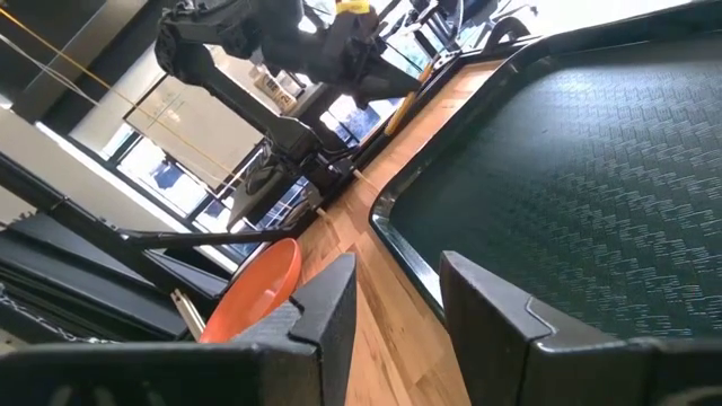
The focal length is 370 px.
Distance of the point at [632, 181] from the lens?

Approximately 27.1cm.

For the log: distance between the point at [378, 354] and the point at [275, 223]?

Approximately 63.7cm.

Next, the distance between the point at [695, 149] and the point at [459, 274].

Approximately 26.9cm.

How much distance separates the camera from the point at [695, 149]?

Approximately 25.2cm.

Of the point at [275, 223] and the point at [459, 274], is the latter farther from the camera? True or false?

False.

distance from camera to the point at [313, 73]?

Approximately 46.0cm.

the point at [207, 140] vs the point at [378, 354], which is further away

The point at [207, 140].

